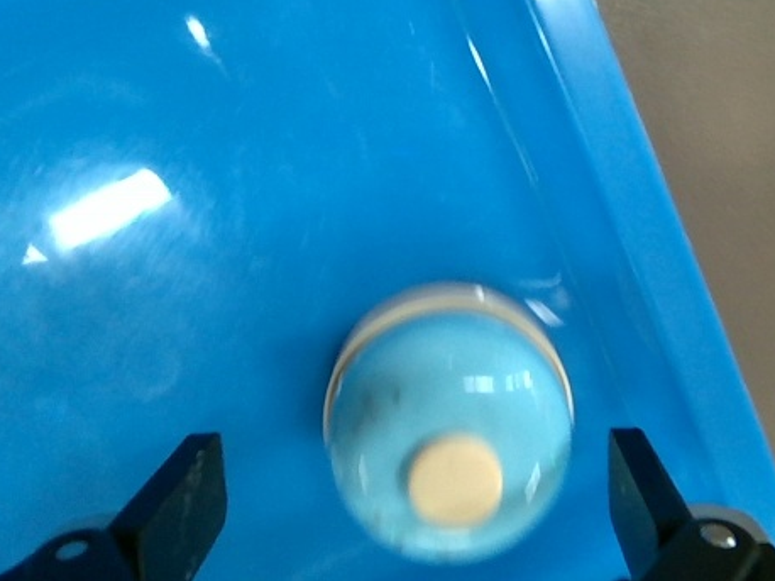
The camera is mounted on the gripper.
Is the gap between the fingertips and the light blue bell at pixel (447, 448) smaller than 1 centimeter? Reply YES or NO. NO
